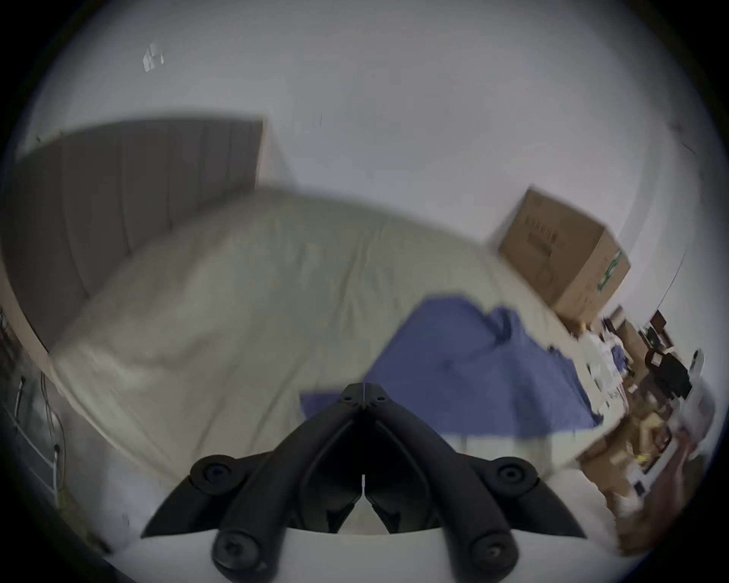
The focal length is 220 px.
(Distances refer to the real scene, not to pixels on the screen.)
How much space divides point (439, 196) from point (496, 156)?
0.427 m

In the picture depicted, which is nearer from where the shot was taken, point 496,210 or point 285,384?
point 285,384

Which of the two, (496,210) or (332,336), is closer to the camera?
(332,336)

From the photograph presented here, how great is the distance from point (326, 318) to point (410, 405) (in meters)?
0.198

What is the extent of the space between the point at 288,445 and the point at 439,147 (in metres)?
1.219

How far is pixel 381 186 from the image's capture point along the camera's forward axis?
1027 millimetres

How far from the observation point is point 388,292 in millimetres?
481

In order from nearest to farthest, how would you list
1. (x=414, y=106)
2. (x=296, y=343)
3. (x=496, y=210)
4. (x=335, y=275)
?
(x=296, y=343), (x=335, y=275), (x=414, y=106), (x=496, y=210)

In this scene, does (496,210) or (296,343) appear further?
(496,210)

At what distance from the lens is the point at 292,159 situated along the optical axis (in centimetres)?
92.4

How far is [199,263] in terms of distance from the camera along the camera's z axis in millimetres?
388

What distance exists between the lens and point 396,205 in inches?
42.79

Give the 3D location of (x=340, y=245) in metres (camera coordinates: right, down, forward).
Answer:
(-0.071, -0.137, 0.612)

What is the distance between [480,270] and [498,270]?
0.181 metres

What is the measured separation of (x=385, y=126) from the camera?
839mm

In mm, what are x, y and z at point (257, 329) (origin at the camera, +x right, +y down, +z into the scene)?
(-168, 58, 308)

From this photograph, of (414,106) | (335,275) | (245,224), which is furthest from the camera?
(414,106)

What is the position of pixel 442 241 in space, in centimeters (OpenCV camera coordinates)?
(35.4, -23.1, 92.7)

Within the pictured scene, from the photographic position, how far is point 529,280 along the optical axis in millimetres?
937

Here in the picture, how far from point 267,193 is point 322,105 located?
51.9cm

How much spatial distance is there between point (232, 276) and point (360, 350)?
29.7 centimetres

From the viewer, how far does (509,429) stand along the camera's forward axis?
268mm

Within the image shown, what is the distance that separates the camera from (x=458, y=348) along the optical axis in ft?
1.287
